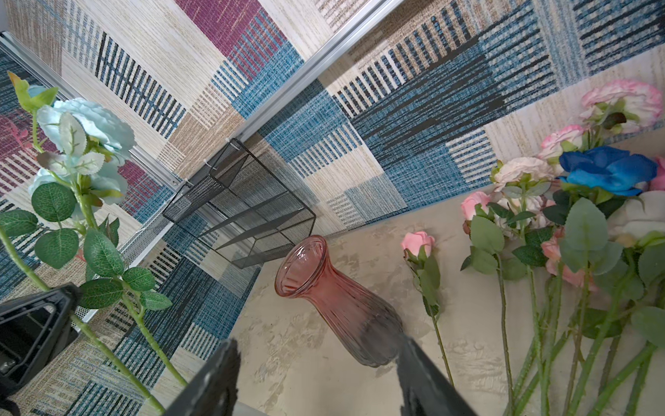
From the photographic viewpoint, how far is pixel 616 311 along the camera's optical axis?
28.1cm

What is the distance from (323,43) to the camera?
0.474m

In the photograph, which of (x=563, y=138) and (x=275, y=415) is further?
(x=275, y=415)

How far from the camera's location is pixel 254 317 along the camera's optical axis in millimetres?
790

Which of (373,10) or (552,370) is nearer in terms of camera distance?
(552,370)

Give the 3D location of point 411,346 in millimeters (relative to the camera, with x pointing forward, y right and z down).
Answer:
(89, 26, 43)

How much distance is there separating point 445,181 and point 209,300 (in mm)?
807

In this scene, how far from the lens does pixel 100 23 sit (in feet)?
1.778

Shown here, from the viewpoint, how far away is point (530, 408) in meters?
0.301

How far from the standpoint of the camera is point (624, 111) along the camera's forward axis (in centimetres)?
37.1

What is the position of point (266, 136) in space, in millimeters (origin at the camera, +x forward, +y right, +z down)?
(654, -168, -170)

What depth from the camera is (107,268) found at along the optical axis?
9.80 inches

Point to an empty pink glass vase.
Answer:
(337, 303)

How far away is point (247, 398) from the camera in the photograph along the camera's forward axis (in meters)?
0.586

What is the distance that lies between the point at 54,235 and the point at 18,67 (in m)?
0.814

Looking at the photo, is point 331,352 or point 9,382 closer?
point 9,382

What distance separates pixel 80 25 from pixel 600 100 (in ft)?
3.241

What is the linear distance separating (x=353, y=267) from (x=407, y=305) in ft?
0.601
